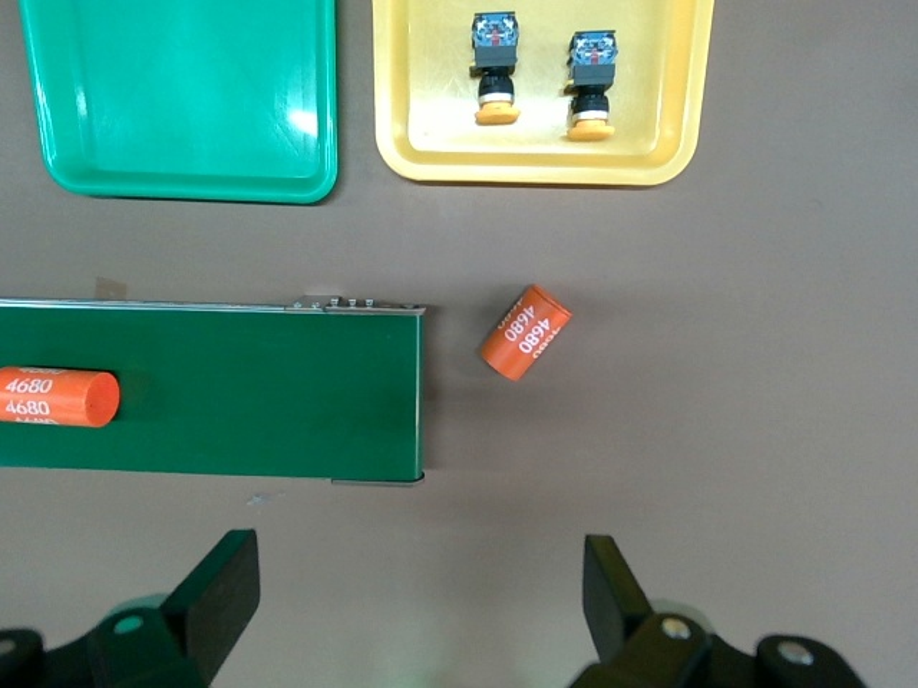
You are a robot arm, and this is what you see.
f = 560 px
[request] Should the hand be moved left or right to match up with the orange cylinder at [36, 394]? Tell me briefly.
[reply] Confirmed: left.
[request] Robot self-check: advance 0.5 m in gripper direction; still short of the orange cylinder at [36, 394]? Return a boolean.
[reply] False
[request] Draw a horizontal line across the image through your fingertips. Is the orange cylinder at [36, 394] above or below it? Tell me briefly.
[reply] The orange cylinder at [36, 394] appears above the fingertips in the image.
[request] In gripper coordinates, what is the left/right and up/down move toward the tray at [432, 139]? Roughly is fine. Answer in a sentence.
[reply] It's 0.01 m to the left and 0.20 m up in the gripper's frame.
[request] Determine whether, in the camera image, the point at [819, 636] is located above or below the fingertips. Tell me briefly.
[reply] The point at [819, 636] appears below the fingertips in the camera image.
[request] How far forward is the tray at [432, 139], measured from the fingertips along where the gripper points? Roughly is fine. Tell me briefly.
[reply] I'd say 0.35 m.
